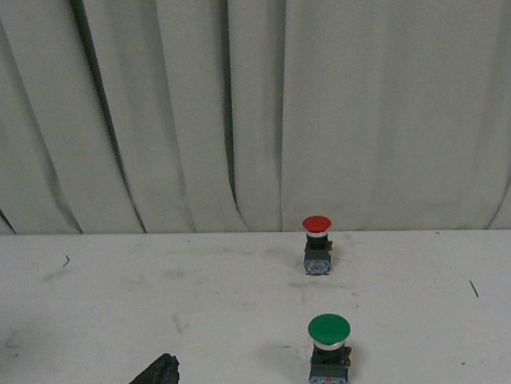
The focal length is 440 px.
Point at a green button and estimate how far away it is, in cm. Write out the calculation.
Position in the image: (329, 329)
Opposite edges: (308, 329), (350, 329)
Span in the image = 350 - 308 = 42 px
True span ~ 3.7 cm
Distance from the camera = focal length * true span / span in the image = 440 * 3.7 / 42 = 38.8 cm
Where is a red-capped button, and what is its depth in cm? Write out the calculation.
Position in the image: (317, 223)
Opposite edges: (302, 224), (331, 224)
Span in the image = 331 - 302 = 29 px
True span ~ 3.8 cm
Distance from the camera = focal length * true span / span in the image = 440 * 3.8 / 29 = 57.7 cm
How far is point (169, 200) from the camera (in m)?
0.685
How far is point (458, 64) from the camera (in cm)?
56.2
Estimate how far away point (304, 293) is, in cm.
57.1
